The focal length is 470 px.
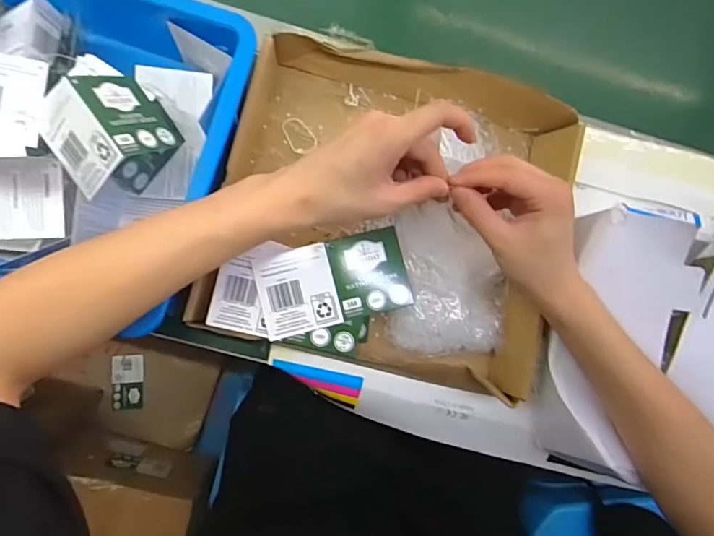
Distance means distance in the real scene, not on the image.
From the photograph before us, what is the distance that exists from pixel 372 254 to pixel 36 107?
0.298 meters

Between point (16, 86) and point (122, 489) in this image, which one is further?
point (122, 489)

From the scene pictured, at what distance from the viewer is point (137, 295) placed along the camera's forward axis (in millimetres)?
308

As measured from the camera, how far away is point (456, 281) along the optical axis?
0.441 metres

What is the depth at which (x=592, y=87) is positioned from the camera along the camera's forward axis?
1.581 metres

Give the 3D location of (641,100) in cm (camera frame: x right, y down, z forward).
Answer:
(85.5, -50.3, 141.0)

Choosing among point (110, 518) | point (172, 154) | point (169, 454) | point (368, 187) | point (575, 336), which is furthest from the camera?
point (169, 454)

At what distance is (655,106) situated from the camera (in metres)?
1.358

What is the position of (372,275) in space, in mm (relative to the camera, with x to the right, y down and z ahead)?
(13, 6, 398)

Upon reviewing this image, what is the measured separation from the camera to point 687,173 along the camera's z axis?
52.8 centimetres

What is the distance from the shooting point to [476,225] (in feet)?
1.223

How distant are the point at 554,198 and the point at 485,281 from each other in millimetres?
130

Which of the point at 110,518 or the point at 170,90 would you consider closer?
the point at 170,90

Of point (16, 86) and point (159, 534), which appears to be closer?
point (16, 86)

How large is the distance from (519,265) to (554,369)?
0.376ft

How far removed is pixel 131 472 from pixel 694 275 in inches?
39.63

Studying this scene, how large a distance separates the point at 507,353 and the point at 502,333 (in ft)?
0.063

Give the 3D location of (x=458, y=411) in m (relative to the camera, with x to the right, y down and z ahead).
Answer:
(0.100, 0.141, 0.460)

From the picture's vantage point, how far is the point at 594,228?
1.356 ft

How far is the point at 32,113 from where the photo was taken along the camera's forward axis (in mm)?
372

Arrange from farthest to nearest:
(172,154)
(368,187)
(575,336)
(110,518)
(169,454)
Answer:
(169,454) > (110,518) > (172,154) > (575,336) > (368,187)

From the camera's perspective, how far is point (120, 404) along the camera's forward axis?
43.69 inches

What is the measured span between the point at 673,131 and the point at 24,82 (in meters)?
1.505
